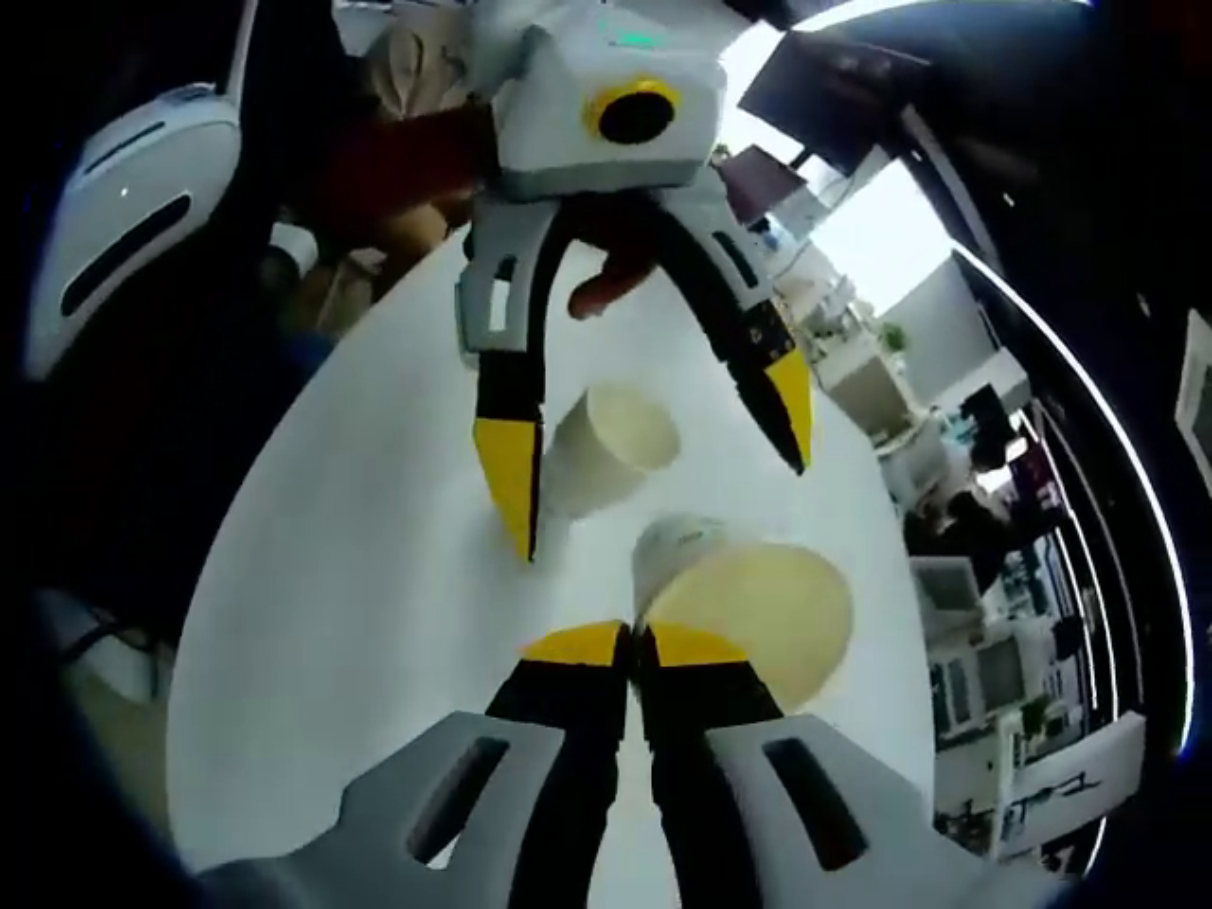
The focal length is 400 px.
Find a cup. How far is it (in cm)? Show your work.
Position in the image: (616, 436)
Opposite edges: (563, 419), (634, 490)
Apparent span = √((634 - 563)² + (490 - 419)²) = 100 px
Physical span ≈ 6.5 cm
Distance from the camera = focal length · physical span / apparent span = 400 · 6.5 / 100 = 26.0 cm
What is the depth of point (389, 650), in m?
0.195
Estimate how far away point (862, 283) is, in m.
4.618
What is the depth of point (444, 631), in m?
0.226
